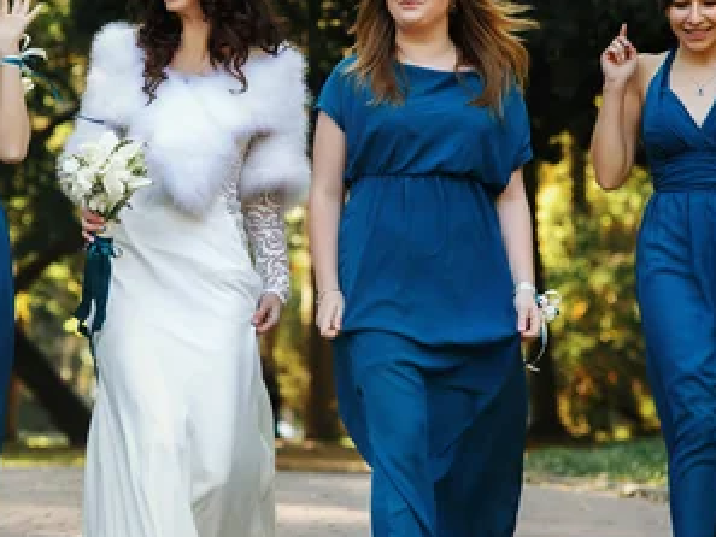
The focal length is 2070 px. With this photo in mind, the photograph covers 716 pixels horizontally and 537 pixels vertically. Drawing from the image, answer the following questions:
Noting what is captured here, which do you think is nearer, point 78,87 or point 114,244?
point 114,244

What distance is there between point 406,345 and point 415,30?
104cm

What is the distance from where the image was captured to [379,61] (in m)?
6.63

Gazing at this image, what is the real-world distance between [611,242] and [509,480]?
24315 millimetres

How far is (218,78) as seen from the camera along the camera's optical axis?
22.8 feet

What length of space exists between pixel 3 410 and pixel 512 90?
76.8 inches

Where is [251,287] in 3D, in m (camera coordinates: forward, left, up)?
(6.85, 0.35, -0.06)

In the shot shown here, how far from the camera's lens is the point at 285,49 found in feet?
23.3

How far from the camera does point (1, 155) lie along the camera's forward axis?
6.73 m

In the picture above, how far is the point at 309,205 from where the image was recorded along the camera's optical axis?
6.80m

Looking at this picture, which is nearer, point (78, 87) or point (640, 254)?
point (640, 254)

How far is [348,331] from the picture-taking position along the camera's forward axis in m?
6.50

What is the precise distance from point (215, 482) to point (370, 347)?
670 mm

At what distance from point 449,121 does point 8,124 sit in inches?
56.1

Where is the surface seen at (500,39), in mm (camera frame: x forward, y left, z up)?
(6677, -453, 732)

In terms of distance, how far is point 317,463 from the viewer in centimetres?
2253

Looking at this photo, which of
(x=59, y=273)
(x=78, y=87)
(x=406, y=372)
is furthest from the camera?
(x=59, y=273)

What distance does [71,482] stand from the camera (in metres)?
16.6

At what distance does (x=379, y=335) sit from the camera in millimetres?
6422

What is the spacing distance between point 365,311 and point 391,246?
22cm

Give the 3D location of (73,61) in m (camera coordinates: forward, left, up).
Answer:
(26.63, 3.67, 2.68)

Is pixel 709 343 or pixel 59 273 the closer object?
pixel 709 343

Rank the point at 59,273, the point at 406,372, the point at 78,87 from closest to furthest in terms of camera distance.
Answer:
1. the point at 406,372
2. the point at 78,87
3. the point at 59,273
